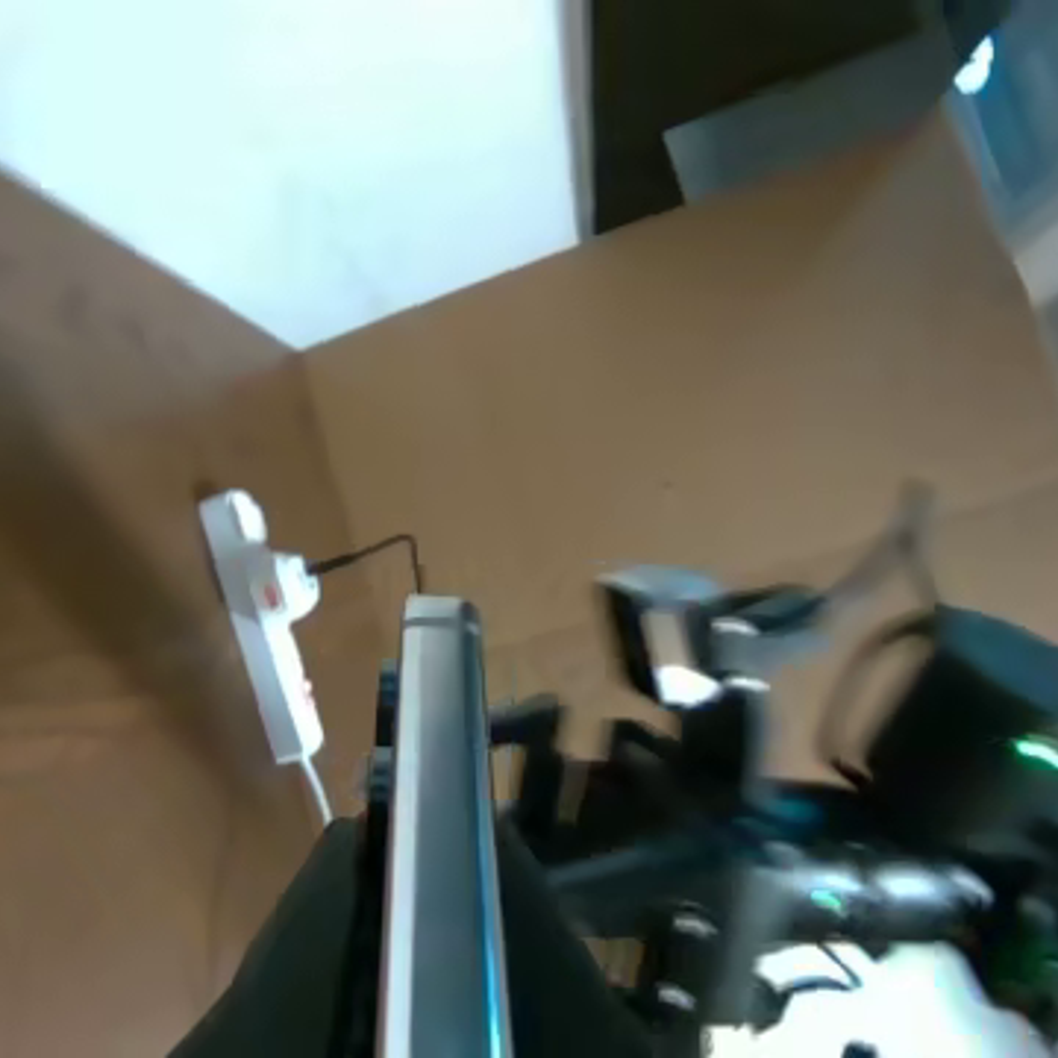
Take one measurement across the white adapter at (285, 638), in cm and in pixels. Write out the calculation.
True size ~ 20.3 cm
Edges: (238, 490), (320, 745)
Size in pixels = sqrt((320 - 238)**2 + (745 - 490)**2) = 268 px
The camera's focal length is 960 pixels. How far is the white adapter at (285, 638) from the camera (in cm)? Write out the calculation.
Distance = focal length * true size / size in pixels = 960 * 20.3 / 268 = 72.7 cm
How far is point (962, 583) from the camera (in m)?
0.985
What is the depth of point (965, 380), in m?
0.982
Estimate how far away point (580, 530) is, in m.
1.072
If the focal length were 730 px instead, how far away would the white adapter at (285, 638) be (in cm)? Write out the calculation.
Distance = focal length * true size / size in pixels = 730 * 20.3 / 268 = 55.3 cm
